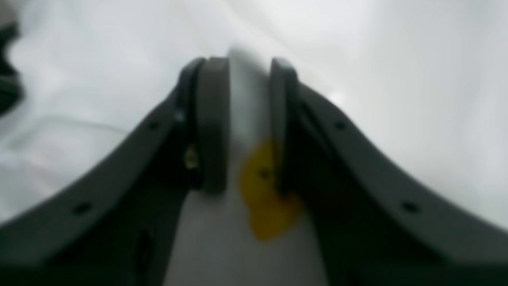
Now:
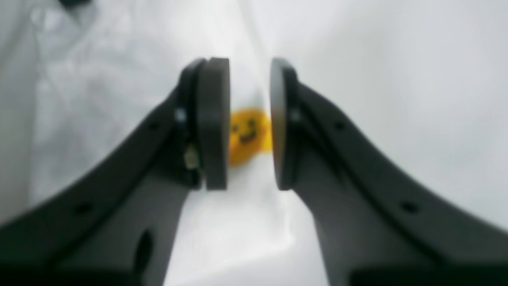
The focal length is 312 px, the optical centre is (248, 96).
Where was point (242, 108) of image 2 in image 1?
hidden
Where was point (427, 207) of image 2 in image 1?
on the gripper
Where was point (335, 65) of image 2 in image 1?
[489, 131]
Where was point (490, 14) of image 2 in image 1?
out of view
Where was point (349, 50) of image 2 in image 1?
out of view
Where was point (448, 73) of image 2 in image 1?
out of view
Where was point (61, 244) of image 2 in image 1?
on the gripper
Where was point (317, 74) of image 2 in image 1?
[449, 148]
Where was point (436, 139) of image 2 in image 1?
out of view
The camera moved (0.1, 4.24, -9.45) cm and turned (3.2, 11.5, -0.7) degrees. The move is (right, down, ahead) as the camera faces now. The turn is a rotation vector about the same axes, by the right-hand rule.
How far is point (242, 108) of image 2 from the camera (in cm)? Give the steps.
Same point in image 1: hidden, so can't triangulate
Estimated depth ≈ 21.7 cm
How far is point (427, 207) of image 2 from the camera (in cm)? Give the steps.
Same point in image 1: it moves with the camera, so can't triangulate
Estimated depth ≈ 5.7 cm
